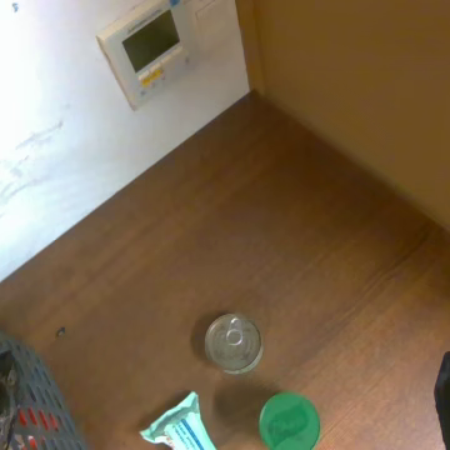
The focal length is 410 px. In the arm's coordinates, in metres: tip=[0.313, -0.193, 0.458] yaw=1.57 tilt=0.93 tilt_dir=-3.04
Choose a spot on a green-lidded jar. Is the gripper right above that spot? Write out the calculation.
Green-lidded jar: at (289, 416)
Spot straight below the gripper: (282, 427)
Error right in the image: about 0.009 m
Error up in the image: about 0.010 m
Image right, in the arm's axes = (cos(yaw), sin(yaw)) = (cos(1.57), sin(1.57)) = (0.001, 1.000)
Image up, in the arm's axes = (-sin(yaw), cos(yaw)) = (-1.000, 0.001)
Move = error right * image right + error up * image up = 0.009 * (0.001, 1.000) + 0.010 * (-1.000, 0.001) = (-0.010, 0.009) m
New position = tip + move = (0.313, -0.193) + (-0.010, 0.009) = (0.303, -0.184) m
Length of the move = sqrt((-0.010)^2 + 0.009^2) = 0.013 m
Lined up (within 0.02 m)? 0.013 < 0.02, so yes
